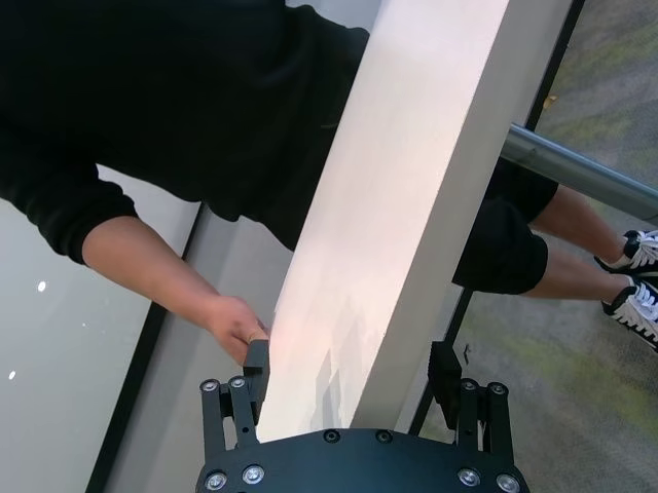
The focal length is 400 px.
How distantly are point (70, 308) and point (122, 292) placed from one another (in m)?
0.16

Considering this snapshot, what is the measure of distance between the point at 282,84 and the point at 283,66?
0.080 ft

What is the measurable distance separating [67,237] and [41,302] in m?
0.88

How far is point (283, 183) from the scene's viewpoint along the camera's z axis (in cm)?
58.3

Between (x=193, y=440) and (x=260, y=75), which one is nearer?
(x=260, y=75)

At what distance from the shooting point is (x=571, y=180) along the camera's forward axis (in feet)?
1.12

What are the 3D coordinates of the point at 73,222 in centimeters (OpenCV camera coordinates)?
(-33.7, -3.8, 53.7)

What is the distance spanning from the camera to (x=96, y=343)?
4.179 ft

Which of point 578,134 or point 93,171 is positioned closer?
point 93,171

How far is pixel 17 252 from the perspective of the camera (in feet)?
3.92

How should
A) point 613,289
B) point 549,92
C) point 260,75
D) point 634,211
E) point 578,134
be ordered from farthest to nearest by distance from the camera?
point 549,92, point 578,134, point 613,289, point 260,75, point 634,211

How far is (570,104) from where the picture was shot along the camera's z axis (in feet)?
4.40

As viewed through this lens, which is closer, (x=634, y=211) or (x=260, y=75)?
(x=634, y=211)

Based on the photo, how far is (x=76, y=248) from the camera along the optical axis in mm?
544

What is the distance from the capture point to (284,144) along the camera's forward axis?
549 millimetres

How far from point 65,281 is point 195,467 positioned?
2.501 ft

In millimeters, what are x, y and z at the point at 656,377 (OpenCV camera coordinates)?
(671, 256, 808)

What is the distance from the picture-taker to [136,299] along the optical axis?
129.2cm

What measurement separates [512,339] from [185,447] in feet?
3.73

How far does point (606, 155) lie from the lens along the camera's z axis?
44.17 inches

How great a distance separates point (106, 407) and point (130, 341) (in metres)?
0.23

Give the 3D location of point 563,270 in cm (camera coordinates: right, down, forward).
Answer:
(45.2, 3.7, 75.5)

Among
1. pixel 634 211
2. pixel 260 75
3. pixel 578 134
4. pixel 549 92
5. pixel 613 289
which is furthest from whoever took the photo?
pixel 549 92
